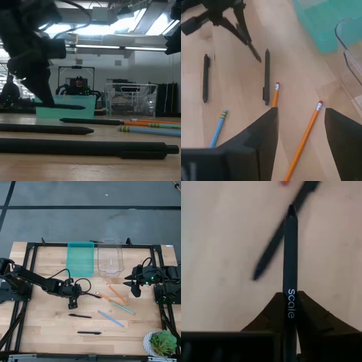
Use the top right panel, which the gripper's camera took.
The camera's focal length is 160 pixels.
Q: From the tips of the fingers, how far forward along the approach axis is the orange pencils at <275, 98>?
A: 0.196 meters
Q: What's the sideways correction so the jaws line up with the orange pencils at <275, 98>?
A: left by 0.034 meters
